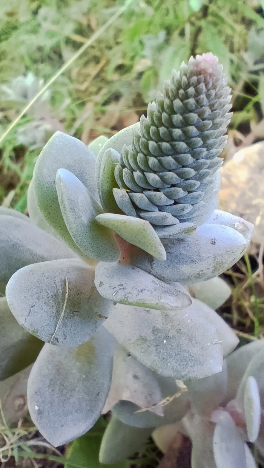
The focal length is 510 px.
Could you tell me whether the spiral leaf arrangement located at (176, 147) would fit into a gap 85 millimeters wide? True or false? True
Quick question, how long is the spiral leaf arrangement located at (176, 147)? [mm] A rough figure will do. Around 80 millimeters
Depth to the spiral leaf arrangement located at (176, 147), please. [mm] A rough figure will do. Around 224 millimeters
